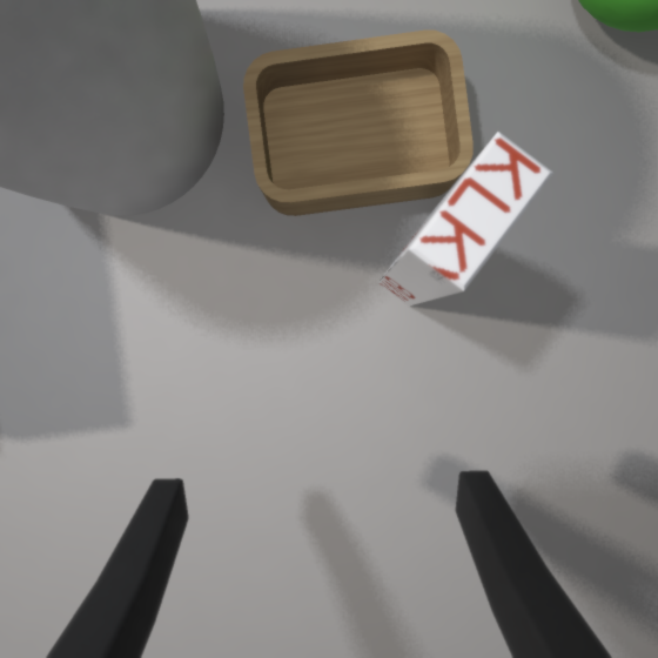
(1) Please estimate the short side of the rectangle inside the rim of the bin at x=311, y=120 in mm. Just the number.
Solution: 41
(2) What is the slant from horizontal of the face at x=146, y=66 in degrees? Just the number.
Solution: 88
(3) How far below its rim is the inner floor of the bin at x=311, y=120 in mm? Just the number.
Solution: 16
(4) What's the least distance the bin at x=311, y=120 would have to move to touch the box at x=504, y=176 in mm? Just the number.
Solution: 7
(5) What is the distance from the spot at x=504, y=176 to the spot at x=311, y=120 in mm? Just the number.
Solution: 98
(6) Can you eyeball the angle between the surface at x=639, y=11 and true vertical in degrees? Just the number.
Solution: 0
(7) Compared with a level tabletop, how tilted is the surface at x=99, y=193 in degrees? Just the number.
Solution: 86
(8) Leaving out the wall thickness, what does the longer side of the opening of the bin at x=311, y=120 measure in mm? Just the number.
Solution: 63
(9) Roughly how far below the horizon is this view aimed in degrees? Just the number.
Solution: 89
